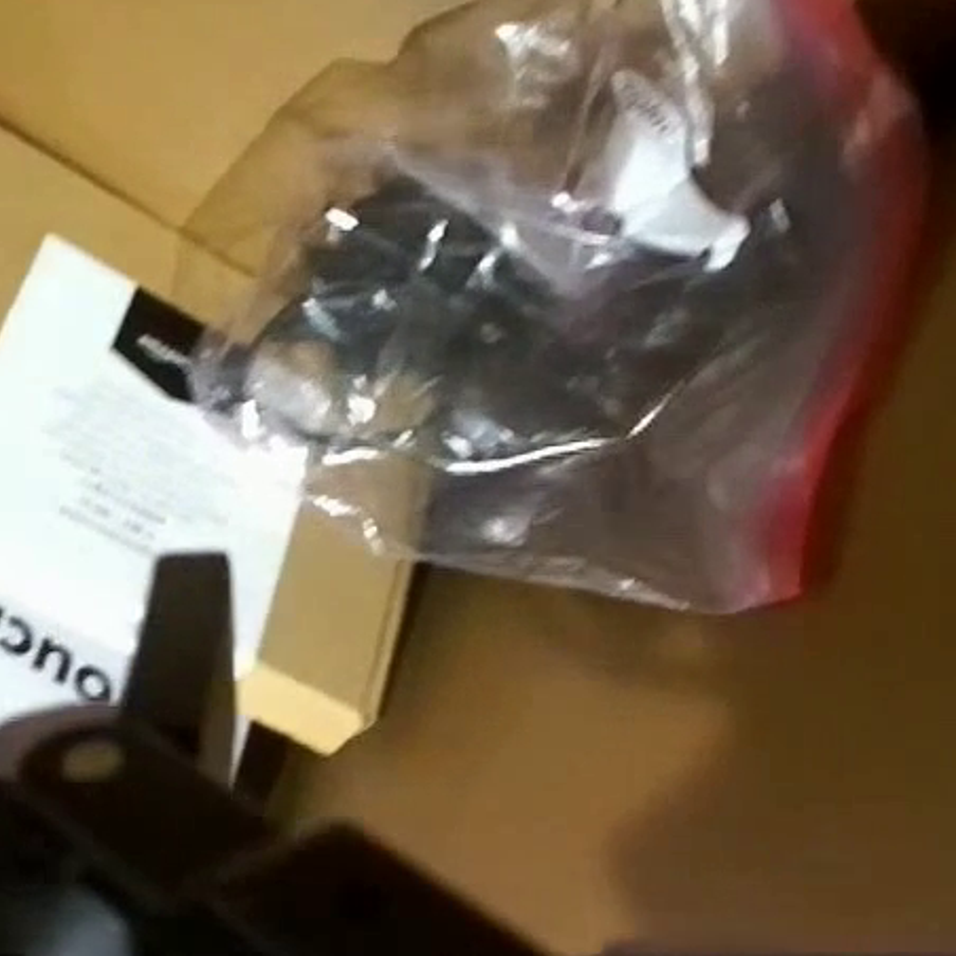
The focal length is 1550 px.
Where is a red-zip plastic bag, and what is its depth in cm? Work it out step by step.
Position in the image: (565, 214)
Edges: (246, 436), (920, 198)
Span in the image = √((920 - 246)² + (436 - 198)²) = 715 px
Actual span ≈ 24.8 cm
Distance = focal length · actual span / span in the image = 1550 · 24.8 / 715 = 53.8 cm
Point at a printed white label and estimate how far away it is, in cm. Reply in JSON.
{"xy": [85, 474], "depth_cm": 54.7}
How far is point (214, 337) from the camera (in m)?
0.591
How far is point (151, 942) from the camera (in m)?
0.099
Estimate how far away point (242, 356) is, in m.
0.575
